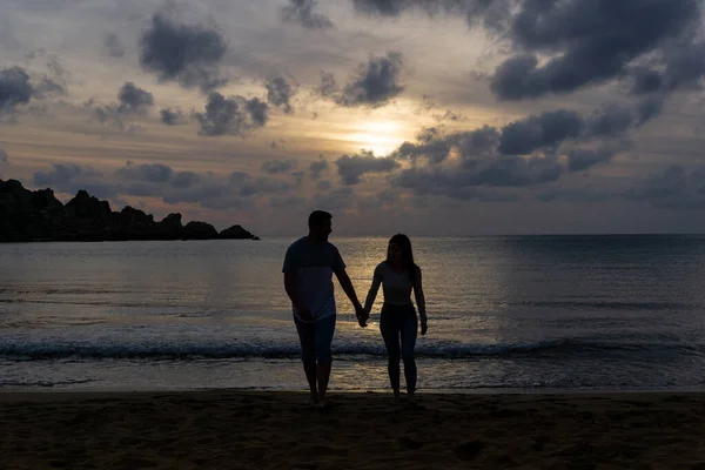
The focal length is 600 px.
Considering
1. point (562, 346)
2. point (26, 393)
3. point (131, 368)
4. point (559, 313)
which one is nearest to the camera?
point (26, 393)

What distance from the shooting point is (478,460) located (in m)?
5.82

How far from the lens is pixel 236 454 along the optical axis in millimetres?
6051

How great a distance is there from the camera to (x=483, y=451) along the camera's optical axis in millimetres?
6066

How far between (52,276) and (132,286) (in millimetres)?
13111

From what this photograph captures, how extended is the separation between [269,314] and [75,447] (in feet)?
62.9

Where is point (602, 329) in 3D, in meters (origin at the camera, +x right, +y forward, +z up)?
(8.79, 21.00, -3.33)

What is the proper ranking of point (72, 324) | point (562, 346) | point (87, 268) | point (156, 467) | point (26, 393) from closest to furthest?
point (156, 467), point (26, 393), point (562, 346), point (72, 324), point (87, 268)

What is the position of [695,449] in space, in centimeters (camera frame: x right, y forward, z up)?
(352, 613, -220)

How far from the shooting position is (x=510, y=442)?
6414 mm

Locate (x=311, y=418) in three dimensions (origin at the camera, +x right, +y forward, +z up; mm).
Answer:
(-518, 7617, -2348)

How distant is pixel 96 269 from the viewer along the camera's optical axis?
5878 cm

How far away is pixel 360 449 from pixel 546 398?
4.43 metres

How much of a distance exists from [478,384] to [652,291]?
28.4 metres

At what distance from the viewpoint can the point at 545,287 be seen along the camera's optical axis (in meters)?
39.3

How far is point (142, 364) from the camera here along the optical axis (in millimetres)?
14234

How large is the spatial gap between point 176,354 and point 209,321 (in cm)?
778

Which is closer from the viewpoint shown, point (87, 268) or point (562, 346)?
point (562, 346)

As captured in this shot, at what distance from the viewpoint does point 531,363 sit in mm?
14508

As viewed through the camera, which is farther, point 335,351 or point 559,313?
point 559,313

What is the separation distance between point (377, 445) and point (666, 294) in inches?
1306

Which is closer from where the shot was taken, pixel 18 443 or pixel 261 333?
pixel 18 443

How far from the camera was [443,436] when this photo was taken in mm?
6656
